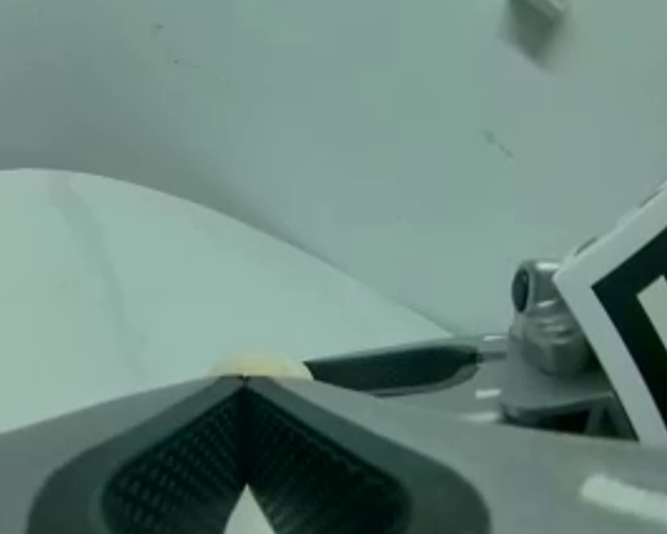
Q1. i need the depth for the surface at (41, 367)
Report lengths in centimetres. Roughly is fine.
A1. 19

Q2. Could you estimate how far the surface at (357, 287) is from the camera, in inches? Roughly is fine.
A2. 25

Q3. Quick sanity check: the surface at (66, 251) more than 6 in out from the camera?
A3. Yes

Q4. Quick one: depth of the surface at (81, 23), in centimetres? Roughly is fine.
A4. 45

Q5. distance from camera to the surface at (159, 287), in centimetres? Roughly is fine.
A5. 33

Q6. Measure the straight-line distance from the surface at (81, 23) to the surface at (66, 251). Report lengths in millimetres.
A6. 469

